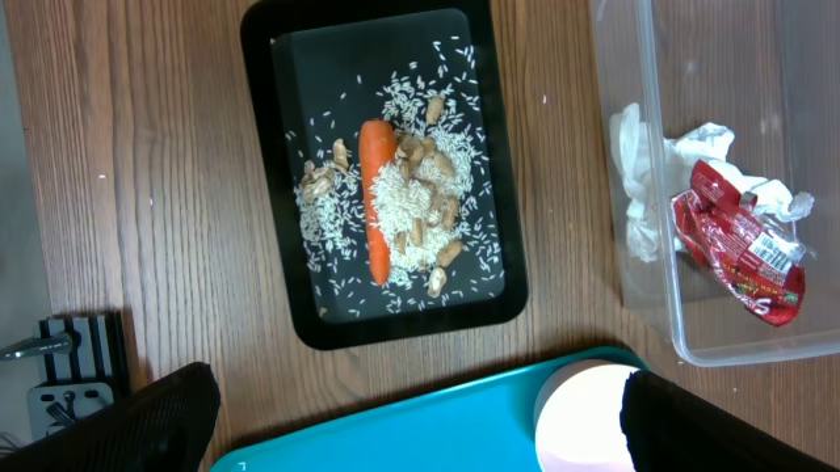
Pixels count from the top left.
To reach the black tray located at (305,66), the teal tray located at (460,428) would have to move horizontally in the image, toward the left.
the on-screen vertical direction for getting the teal tray located at (460,428) to the black tray located at (305,66) is up
